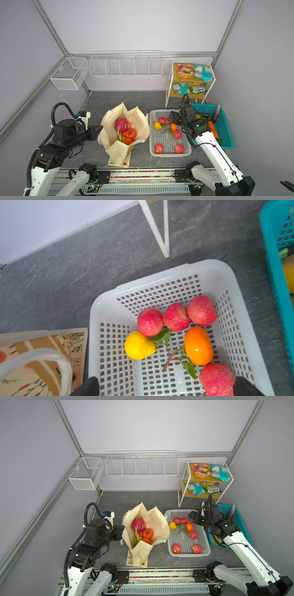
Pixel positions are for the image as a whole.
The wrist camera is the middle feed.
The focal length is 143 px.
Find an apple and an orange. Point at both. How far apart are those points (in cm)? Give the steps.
Apple: pixel (217, 383), depth ≈ 21.9 cm
Orange: pixel (198, 345), depth ≈ 24.0 cm
Offset in the image plane ≈ 5.4 cm
Depth offset = 24.0 − 21.9 = 2.1 cm
Distance = √(offset in the image plane² + depth offset²) = √(5.4² + 2.1²) = 5.8 cm
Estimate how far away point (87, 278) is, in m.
0.452
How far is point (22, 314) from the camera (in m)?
0.513
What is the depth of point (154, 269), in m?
0.383
